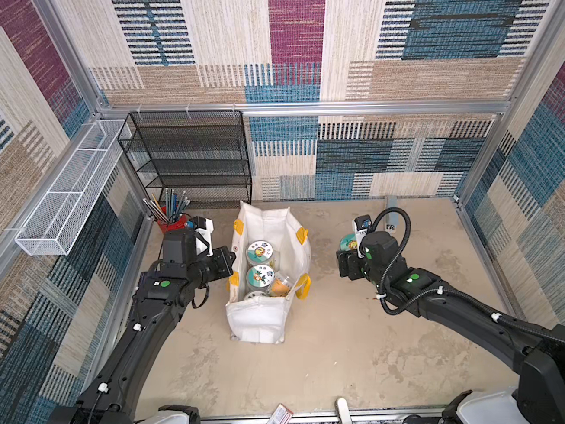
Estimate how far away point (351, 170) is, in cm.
117.1
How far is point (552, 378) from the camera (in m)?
0.42
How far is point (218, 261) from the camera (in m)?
0.72
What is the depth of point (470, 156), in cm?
112.7
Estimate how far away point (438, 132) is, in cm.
105.9
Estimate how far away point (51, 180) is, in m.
0.75
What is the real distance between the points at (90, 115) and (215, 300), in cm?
66.0
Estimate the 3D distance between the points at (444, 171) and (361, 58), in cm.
53.3
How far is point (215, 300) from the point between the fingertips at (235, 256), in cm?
13.2
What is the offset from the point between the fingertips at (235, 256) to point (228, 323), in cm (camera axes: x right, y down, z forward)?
-1.5, 16.5, -1.3
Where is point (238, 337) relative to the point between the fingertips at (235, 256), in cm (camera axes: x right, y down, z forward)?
-0.4, 22.3, 7.0
